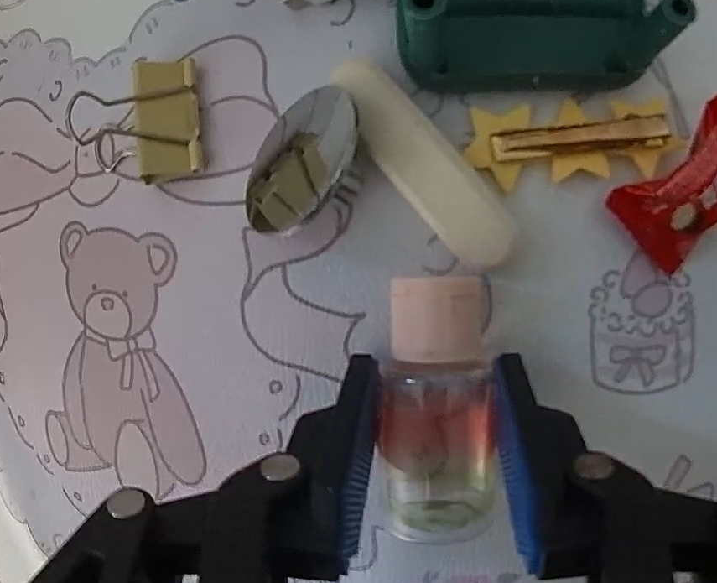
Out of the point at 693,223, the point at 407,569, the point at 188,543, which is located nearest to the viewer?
the point at 188,543

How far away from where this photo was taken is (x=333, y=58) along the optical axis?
0.124 meters

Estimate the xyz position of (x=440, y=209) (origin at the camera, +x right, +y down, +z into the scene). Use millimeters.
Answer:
(19, -19, 115)

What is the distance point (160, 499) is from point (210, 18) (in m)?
0.143

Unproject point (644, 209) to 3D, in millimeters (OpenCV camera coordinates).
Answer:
(69, -19, 109)

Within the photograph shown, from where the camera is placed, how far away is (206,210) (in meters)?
0.133

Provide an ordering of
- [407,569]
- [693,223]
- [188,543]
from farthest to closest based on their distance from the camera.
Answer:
[407,569]
[693,223]
[188,543]

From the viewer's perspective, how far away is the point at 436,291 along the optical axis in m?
0.115

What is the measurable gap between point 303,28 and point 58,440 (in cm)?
15.1

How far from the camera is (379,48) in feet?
0.399

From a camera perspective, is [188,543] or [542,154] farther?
[542,154]

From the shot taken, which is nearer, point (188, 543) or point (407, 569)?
point (188, 543)

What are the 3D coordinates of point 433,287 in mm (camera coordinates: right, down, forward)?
(17, -1, 115)

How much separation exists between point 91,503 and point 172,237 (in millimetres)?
98

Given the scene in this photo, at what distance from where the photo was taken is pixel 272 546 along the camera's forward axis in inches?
2.71

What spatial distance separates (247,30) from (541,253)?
99mm

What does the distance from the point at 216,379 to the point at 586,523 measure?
3.94 inches

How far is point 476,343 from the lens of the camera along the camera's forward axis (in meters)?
0.119

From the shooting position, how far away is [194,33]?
129mm

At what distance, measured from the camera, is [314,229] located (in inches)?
5.05

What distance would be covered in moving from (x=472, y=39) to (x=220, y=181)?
74 mm

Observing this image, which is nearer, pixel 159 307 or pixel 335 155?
pixel 335 155

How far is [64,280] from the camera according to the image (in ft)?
0.466
